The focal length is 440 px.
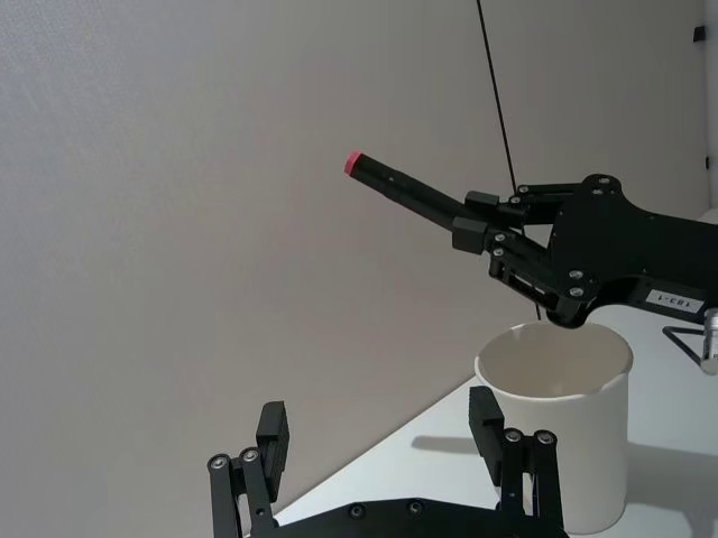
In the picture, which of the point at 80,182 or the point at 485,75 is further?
the point at 485,75

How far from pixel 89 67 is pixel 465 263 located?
34.4 centimetres

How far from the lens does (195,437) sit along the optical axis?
0.324 m

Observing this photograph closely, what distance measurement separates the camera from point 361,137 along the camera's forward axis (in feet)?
1.210

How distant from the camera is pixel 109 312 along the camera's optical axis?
287mm

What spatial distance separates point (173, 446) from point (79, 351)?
0.096 metres

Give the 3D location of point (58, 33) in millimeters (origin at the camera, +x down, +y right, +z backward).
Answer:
(-135, -177, -257)

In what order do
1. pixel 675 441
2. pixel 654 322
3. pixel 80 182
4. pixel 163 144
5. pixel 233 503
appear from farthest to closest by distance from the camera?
pixel 654 322, pixel 675 441, pixel 163 144, pixel 80 182, pixel 233 503

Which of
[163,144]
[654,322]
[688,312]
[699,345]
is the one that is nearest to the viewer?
[688,312]

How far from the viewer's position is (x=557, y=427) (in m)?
0.237

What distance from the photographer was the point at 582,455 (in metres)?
0.245

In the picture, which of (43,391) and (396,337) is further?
(396,337)

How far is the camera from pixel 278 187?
1.107ft

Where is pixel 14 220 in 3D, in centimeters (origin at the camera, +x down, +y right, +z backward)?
(-2.5, -20.3, -25.6)

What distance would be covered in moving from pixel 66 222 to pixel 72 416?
0.409 feet

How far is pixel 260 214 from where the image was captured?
13.09 inches

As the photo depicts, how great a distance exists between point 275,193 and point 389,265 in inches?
4.81

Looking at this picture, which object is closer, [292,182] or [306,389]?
[292,182]

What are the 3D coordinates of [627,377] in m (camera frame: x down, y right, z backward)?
(0.062, 0.145, -0.238)

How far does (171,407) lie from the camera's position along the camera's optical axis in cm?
31.3

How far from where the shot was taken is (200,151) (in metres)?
0.306

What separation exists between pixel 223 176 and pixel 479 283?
274mm
